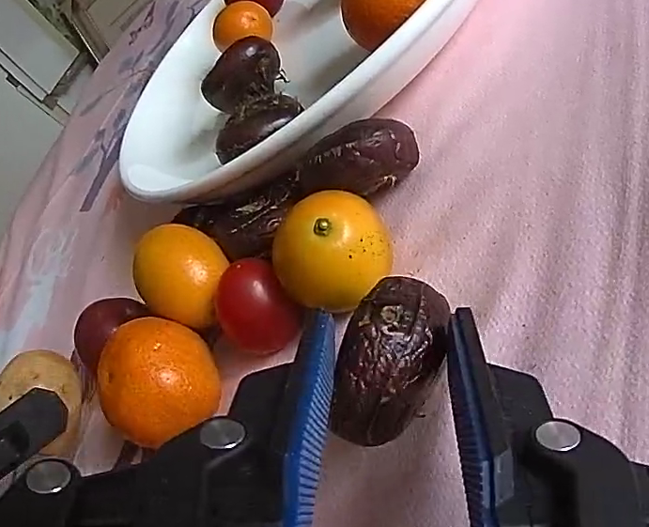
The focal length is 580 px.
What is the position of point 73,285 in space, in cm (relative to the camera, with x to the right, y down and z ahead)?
(-16.8, 1.9, 36.3)

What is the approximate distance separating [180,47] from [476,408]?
349 mm

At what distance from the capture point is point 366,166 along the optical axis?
0.177 meters

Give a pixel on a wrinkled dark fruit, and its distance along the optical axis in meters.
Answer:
(388,372), 0.126 meters

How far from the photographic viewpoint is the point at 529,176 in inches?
6.30

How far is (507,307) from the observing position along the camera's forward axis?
0.143 m

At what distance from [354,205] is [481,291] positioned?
4.4cm

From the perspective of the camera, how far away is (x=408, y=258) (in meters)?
0.177

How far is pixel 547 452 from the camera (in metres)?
0.076

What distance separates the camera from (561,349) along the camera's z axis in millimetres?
126

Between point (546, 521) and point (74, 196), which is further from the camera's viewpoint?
point (74, 196)

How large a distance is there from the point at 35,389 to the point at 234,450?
0.461 feet

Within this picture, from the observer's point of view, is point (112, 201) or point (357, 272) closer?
point (357, 272)

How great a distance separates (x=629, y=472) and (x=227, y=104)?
9.70 inches

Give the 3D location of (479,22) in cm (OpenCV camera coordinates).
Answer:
(6.2, -9.8, 21.5)

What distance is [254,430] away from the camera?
0.089 m

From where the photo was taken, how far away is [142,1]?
1.329m

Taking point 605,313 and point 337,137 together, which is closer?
point 605,313
